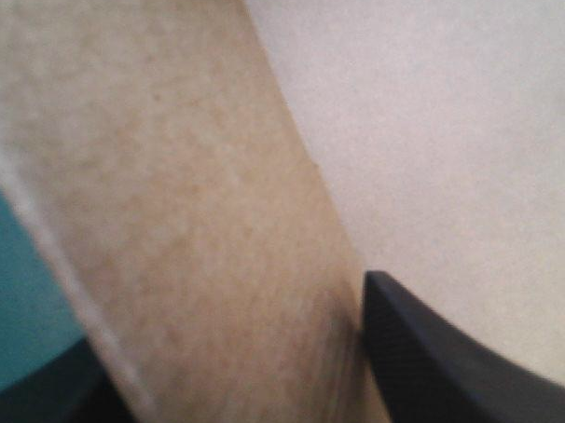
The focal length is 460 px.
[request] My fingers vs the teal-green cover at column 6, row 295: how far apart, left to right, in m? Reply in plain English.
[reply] Laterally, the teal-green cover at column 6, row 295 lies away from the gripper tips by 0.095 m left.
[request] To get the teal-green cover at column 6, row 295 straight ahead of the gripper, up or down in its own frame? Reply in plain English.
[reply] In the gripper's own frame, pointing straight at the teal-green cover at column 6, row 295 requires the gripper to move down.
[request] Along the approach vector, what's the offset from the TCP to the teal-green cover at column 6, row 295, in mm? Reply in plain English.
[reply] The axial distance from the jaws to the teal-green cover at column 6, row 295 is 44 mm.
